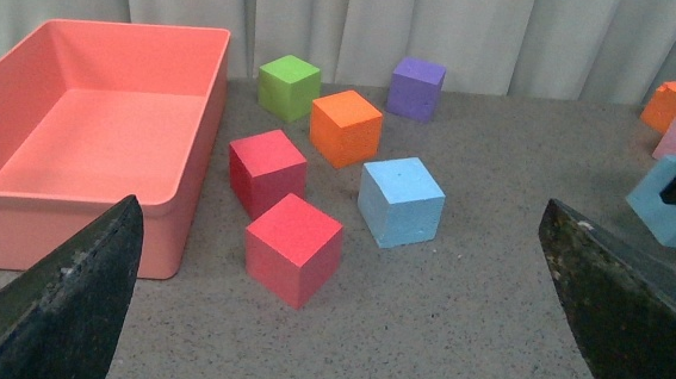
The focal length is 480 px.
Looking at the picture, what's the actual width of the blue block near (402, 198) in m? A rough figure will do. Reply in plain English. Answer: It measures about 0.09 meters.
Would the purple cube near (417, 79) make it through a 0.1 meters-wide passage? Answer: Yep
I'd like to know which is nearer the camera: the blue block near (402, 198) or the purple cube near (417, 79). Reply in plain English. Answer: I'd say the blue block.
